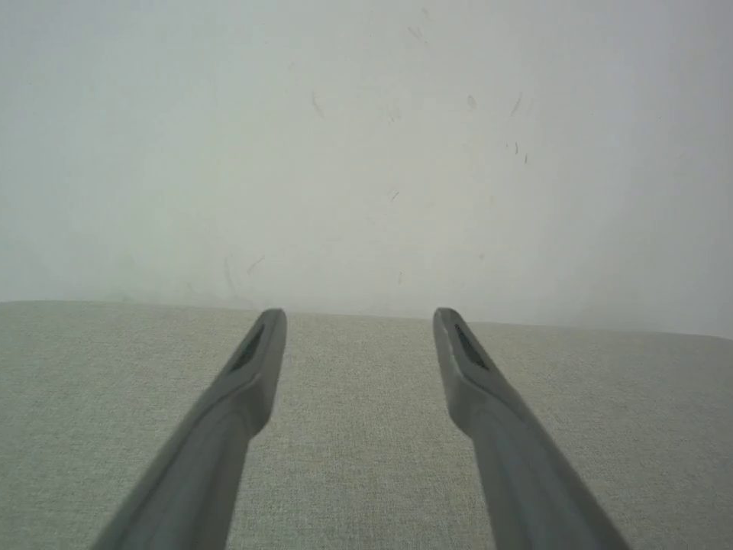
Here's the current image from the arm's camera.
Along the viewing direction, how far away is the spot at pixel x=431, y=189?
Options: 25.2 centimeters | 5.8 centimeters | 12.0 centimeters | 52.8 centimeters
52.8 centimeters

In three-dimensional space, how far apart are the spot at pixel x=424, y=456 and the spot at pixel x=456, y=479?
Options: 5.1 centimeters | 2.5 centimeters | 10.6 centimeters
2.5 centimeters

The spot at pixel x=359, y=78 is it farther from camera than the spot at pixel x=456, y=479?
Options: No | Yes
Yes

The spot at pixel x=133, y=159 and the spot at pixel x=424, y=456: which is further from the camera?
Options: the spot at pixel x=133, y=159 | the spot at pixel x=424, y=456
the spot at pixel x=133, y=159

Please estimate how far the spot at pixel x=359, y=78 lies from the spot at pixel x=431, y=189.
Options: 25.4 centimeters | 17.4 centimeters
17.4 centimeters

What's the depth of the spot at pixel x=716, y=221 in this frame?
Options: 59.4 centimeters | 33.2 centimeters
59.4 centimeters

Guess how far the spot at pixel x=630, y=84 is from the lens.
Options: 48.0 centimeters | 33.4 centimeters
48.0 centimeters

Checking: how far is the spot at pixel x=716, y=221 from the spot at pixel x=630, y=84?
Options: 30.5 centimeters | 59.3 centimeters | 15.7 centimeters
30.5 centimeters

